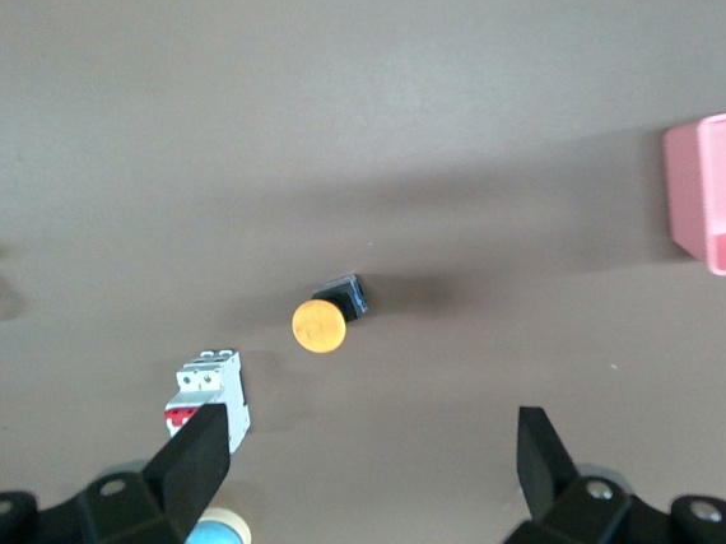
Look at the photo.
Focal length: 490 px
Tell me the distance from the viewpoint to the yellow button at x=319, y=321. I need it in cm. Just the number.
35.1
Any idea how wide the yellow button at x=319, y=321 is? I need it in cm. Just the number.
3.8
